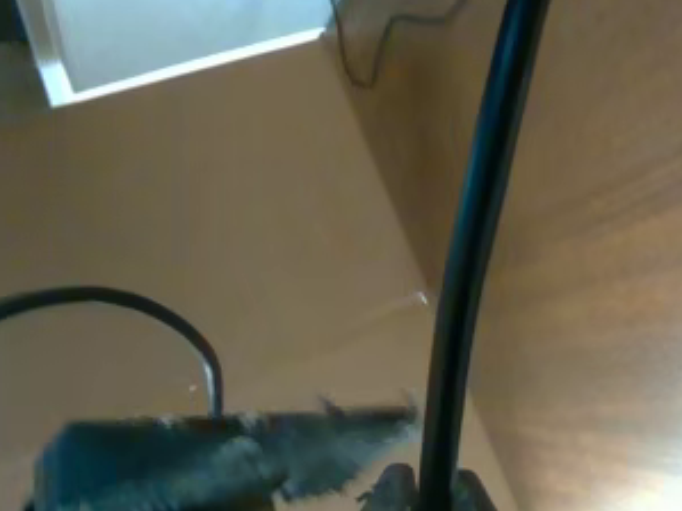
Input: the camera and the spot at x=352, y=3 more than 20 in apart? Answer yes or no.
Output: yes
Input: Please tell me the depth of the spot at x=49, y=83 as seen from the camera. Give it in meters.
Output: 0.981 m
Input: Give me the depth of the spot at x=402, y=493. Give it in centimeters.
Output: 8.3 cm
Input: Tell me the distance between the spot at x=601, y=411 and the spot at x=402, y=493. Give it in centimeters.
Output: 74.8 cm
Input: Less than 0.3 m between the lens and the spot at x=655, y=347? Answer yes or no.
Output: no
